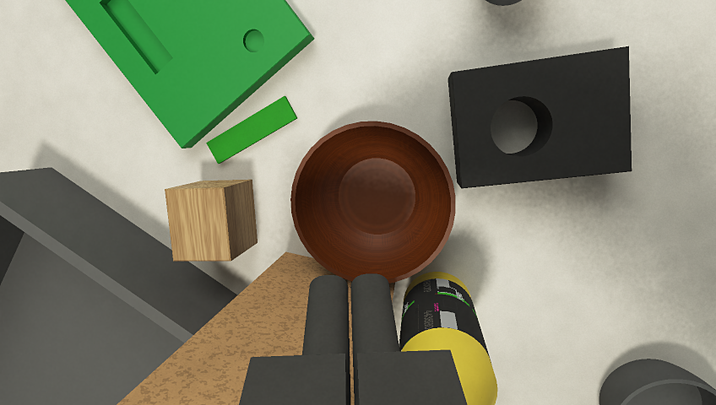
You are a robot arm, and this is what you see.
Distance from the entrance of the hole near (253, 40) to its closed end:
0.4 cm
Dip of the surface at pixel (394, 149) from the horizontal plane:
47 degrees
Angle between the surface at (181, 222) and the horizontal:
0 degrees
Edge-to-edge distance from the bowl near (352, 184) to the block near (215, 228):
4.2 cm
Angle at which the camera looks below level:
77 degrees
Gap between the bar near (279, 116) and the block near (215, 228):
1.3 cm
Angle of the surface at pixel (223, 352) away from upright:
0 degrees
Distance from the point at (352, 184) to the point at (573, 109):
14.9 cm
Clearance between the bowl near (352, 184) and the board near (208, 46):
6.6 cm
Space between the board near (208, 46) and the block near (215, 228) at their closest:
2.6 cm
